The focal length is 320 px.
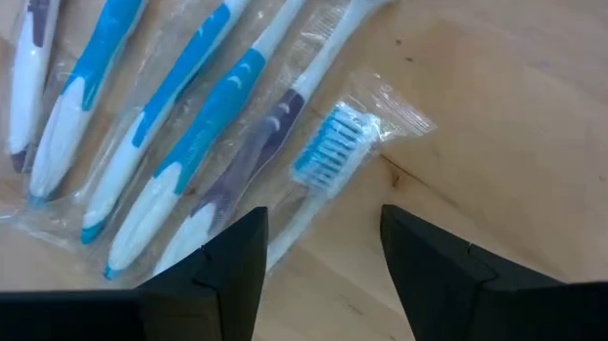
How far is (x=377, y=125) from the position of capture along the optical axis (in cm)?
11.0

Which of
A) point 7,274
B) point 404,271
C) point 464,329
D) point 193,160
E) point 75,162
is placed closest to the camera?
point 464,329

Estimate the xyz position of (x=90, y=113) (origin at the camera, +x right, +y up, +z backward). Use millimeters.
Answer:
(-90, 24, -132)

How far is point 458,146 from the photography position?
0.348 ft

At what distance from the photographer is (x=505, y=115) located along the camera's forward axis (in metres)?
0.102

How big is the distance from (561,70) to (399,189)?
0.196 feet

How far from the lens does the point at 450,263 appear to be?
68 mm

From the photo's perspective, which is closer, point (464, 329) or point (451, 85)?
point (464, 329)

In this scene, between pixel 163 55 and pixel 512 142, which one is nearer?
pixel 512 142

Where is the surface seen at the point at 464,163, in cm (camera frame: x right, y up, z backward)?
(5.3, 0.2, -10.7)

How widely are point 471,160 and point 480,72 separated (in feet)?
0.093

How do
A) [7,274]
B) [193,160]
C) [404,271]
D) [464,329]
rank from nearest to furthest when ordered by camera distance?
[464,329]
[404,271]
[193,160]
[7,274]

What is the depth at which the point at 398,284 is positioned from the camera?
0.093 metres

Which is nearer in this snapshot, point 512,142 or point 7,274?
point 512,142

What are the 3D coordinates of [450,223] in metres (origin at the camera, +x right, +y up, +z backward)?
(0.050, -0.018, -0.110)

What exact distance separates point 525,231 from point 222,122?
4.32 inches

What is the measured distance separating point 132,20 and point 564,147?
15.6 cm

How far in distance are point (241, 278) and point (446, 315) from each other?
4.6 cm

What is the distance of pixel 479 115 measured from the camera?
10.4 centimetres

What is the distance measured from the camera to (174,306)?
0.041 meters

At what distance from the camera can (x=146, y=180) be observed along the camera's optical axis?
5.38 inches

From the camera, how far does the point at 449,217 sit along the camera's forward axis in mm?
111

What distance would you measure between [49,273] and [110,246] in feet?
0.160
